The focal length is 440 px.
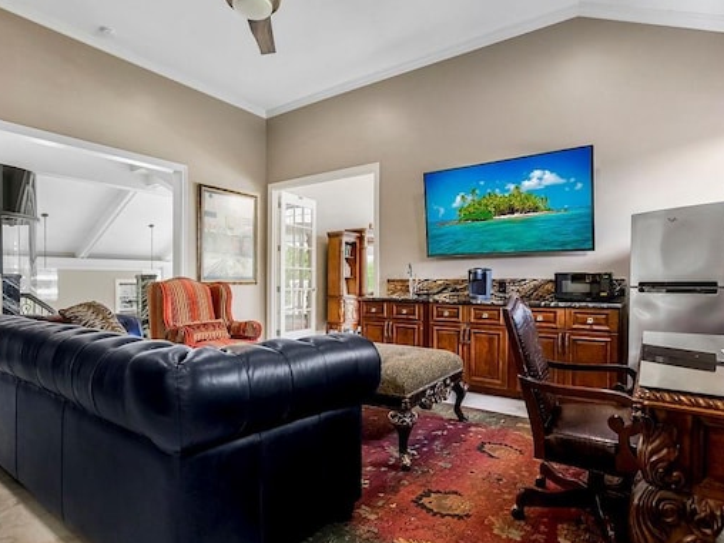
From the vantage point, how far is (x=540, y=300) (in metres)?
4.16

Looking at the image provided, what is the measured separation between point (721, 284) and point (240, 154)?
5331 mm

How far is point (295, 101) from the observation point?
5995 mm

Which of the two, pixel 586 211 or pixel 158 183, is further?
pixel 158 183

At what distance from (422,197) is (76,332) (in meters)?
3.87

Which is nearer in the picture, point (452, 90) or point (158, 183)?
point (452, 90)

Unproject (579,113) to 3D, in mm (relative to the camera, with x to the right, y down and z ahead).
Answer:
(1955, -1428, 4075)

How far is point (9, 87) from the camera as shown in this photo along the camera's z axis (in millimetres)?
3849

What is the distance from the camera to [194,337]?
156 inches

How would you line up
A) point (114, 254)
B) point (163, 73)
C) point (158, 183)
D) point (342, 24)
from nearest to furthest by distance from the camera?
1. point (342, 24)
2. point (163, 73)
3. point (158, 183)
4. point (114, 254)

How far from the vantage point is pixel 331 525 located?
185cm

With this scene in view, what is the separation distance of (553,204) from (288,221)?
3.73 meters

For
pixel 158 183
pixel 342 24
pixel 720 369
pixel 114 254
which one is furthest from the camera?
pixel 114 254

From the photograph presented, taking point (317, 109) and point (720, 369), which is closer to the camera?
point (720, 369)

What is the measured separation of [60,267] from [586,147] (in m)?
8.34

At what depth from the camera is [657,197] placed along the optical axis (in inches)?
147

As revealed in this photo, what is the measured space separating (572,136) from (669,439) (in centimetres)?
368

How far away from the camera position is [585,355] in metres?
3.56

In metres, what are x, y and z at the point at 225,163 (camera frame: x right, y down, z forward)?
(-1.83, -1.44, 5.80)

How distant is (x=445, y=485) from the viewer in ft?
7.40

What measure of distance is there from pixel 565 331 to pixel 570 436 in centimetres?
209

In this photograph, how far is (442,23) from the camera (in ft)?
14.0

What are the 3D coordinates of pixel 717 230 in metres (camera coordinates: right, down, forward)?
(2.32, -0.27, 2.96)
